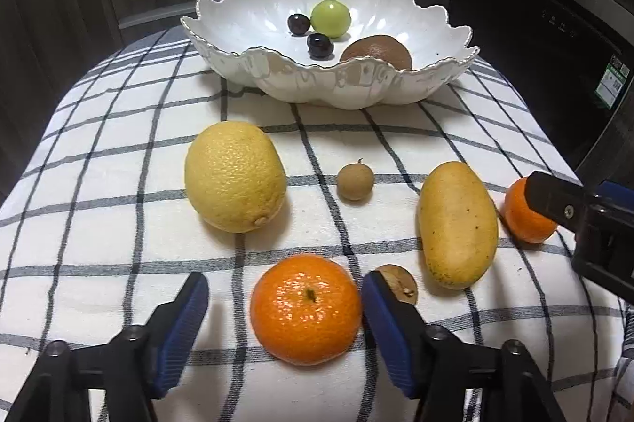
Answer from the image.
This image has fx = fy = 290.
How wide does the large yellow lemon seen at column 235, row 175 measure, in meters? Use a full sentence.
To fit around the large yellow lemon seen at column 235, row 175, the fingers should spread 0.05m.
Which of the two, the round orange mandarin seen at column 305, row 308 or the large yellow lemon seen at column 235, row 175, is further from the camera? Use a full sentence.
From the camera's viewpoint, the farther of the round orange mandarin seen at column 305, row 308 and the large yellow lemon seen at column 235, row 175 is the large yellow lemon.
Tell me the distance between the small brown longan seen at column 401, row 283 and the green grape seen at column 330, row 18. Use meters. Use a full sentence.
The straight-line distance between the small brown longan seen at column 401, row 283 and the green grape seen at column 330, row 18 is 0.29m.
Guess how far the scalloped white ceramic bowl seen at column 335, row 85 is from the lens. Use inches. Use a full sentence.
The camera sees the scalloped white ceramic bowl seen at column 335, row 85 at a depth of 7in.
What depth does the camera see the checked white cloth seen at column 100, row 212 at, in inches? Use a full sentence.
From where the picture was taken, the checked white cloth seen at column 100, row 212 is about 7in away.
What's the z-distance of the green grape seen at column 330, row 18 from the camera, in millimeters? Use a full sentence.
The green grape seen at column 330, row 18 is at a depth of 277mm.
